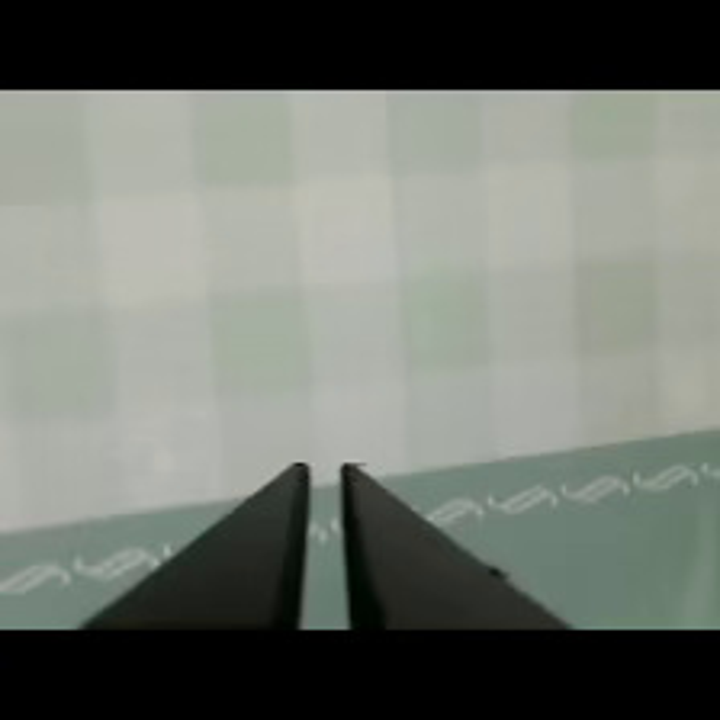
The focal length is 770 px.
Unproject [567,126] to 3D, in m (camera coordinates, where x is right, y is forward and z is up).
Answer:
(0.097, 0.322, 0.103)

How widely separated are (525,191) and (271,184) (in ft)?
0.349

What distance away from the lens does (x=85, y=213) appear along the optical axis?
290mm

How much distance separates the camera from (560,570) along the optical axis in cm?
34.4

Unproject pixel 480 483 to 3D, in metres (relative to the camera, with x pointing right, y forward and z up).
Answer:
(0.062, 0.333, -0.048)

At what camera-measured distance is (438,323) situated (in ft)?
1.056

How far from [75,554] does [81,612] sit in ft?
0.078

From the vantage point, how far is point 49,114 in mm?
284

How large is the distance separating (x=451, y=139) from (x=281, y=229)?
0.259ft

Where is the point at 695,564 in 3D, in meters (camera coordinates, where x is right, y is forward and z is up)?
(0.166, 0.357, -0.089)

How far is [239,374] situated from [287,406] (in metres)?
0.024

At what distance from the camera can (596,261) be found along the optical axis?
0.332 meters

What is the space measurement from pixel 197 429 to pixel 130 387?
31mm

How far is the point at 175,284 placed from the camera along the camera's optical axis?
30.0cm

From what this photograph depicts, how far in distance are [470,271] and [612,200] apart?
70mm

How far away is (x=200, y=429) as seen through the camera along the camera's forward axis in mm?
308

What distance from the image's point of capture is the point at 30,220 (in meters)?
0.287

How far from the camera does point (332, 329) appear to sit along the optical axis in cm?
31.3
